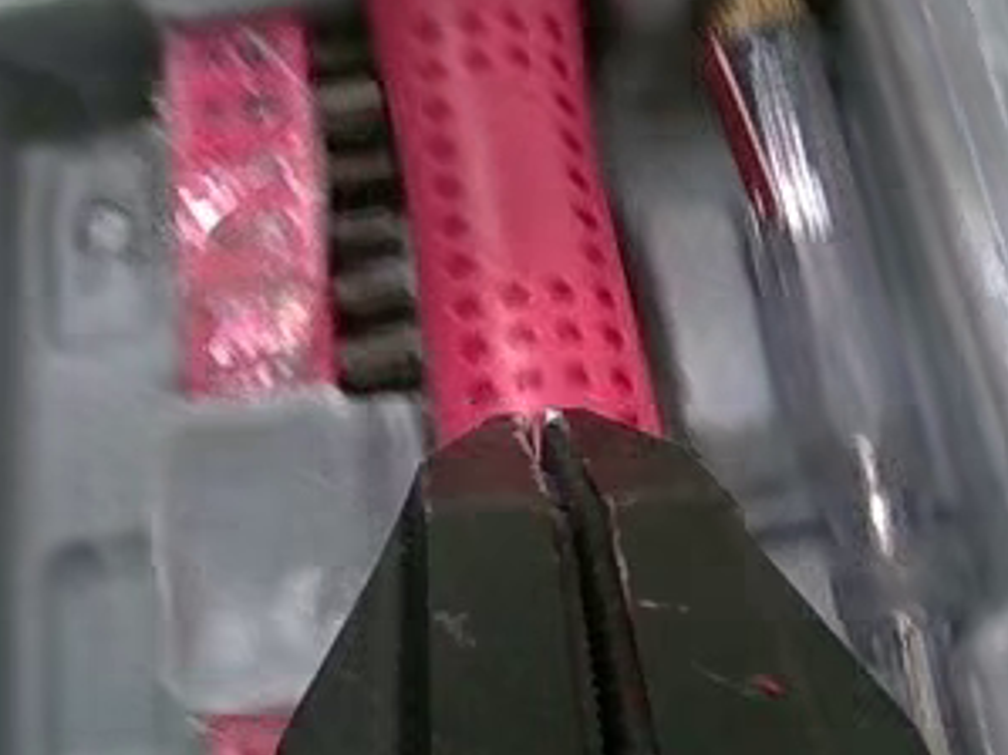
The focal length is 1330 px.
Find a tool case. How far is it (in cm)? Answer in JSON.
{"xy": [102, 561], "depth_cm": 14.0}
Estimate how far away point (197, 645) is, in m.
0.127
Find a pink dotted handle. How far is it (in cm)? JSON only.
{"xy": [530, 331], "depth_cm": 12.8}
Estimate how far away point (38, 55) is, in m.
0.157
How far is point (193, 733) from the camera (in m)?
0.129
